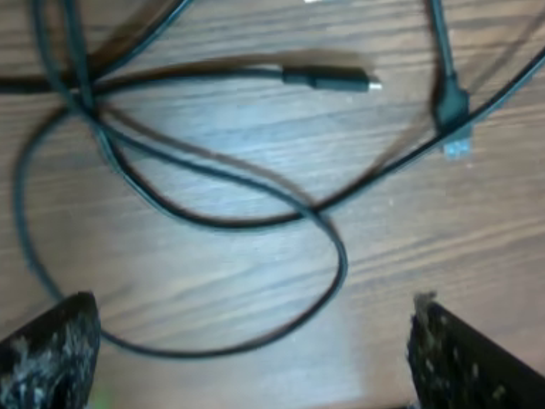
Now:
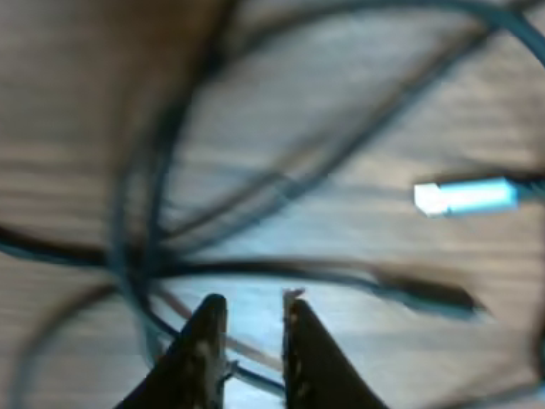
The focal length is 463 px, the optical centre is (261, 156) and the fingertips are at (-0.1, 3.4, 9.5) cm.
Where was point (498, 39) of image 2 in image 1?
out of view
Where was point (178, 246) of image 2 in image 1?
[107, 64]
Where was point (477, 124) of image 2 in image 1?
out of view
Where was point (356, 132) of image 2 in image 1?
out of view
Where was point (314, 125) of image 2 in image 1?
out of view
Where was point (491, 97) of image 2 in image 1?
out of view
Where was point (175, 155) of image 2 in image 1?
out of view
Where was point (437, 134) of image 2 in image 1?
out of view
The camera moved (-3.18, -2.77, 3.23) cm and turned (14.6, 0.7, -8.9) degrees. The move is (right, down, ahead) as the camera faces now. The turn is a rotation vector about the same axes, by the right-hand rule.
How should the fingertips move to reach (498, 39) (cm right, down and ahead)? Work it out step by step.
In image 1: out of view, so can't triangulate
Estimated depth ≈ 13.1 cm
Right of the camera = (x - centre x) × depth / focal length = (498 - 261) × 13.1 / 463 = 6.7 cm
Down from the camera = (y - centre y) × depth / focal length = (39 - 156) × 13.1 / 463 = -3.3 cm
From the fingertips = (right, down, depth) - fingertips = (6.7, -3.3, 13.1) - (-0.1, 3.4, 9.5) = (6.8, -6.7, 3.6) cm
Between the fingers? no
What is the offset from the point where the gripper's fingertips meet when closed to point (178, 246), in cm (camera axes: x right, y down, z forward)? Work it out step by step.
In image 1: (107, 64)
Lens distortion: small
Corrected for the turn = (107, 64) rotated by (-14.6, -0.7, 8.9) degrees = (111, 160)
Disparity in y = 160 - 246 = -86 px
Pixels from centre = 160 - 156 = 4 px
Depth = (focal length × move down - pixels from centre × move ahead) / disparity = (463 × (-2.77) - 4 × 3.23) / (-86) = (-1282.51 - 12.92) / (-86) = -1295.43 / (-86) = 15.1 cm
Right of the camera = (x - centre x) × depth / focal length = (178 - 261) × 15.1 / 463 = -2.7 cm
Down from the camera = (y - centre y) × depth / focal length = (246 - 156) × 15.1 / 463 = 2.9 cm
From the fingertips = (right, down, depth) - fingertips = (-2.7, 2.9, 15.1) - (-0.1, 3.4, 9.5) = (-2.6, -0.5, 5.6) cm
Between the fingers? no
